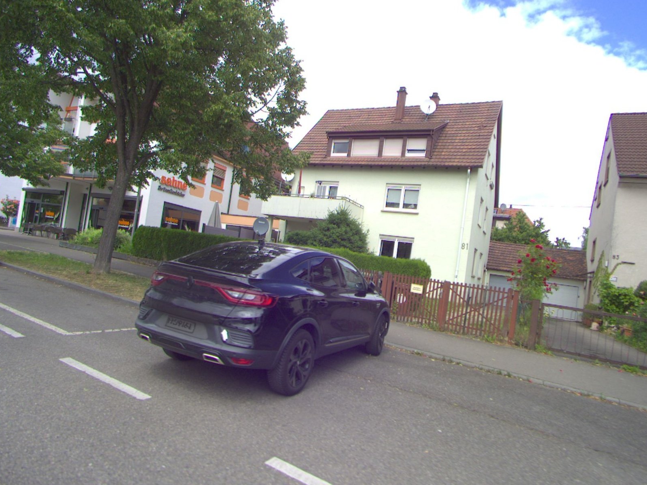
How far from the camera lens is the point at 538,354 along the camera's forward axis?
811 cm

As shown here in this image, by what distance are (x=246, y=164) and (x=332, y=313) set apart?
794 centimetres

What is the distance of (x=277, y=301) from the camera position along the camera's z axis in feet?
12.9

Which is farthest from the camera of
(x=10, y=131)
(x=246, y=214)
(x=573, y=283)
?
(x=246, y=214)

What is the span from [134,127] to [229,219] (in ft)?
56.7

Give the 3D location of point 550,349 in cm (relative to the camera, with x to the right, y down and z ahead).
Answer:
(481, 218, 819)

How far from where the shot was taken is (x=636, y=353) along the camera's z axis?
986 cm

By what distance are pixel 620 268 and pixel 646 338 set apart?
7499mm

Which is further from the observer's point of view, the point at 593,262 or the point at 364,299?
the point at 593,262

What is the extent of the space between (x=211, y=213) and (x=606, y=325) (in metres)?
23.2

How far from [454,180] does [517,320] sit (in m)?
12.1

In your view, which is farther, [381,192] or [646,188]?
[381,192]

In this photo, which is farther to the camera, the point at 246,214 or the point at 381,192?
the point at 246,214

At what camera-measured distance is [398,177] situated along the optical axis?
856 inches

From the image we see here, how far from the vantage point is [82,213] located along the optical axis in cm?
2759

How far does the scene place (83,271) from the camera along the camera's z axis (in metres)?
10.8

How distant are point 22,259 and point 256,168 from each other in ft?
25.6

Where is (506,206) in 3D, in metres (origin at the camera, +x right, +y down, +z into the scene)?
(21.85, -4.16, 46.81)

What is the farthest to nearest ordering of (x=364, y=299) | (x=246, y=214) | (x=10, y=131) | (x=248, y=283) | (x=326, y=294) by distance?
(x=246, y=214)
(x=10, y=131)
(x=364, y=299)
(x=326, y=294)
(x=248, y=283)

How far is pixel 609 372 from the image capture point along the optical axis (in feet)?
23.6

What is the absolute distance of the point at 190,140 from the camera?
9715 millimetres

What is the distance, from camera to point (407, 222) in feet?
69.7

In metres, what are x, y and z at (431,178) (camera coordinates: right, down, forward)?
(5.69, -3.26, 20.90)
